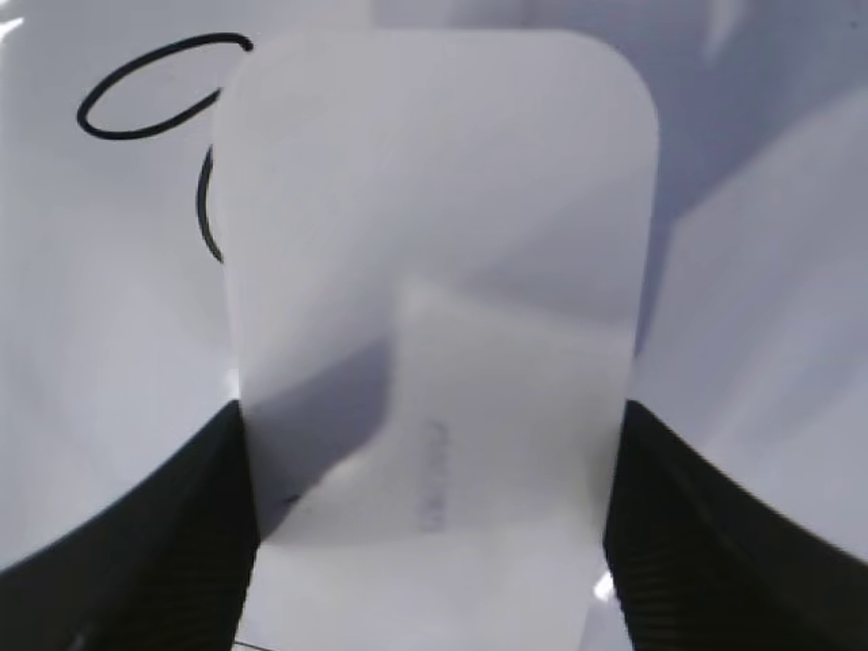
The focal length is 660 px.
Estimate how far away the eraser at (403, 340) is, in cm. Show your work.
Physical span ≈ 5.9 cm
Opposite edges: (235, 340), (632, 340)
Span in pixels = 632 - 235 = 397 px
Depth = focal length · physical span / span in pixels = 660 · 5.9 / 397 = 9.8 cm
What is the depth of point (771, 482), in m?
0.200
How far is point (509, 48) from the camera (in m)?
0.085
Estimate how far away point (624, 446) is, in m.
0.102
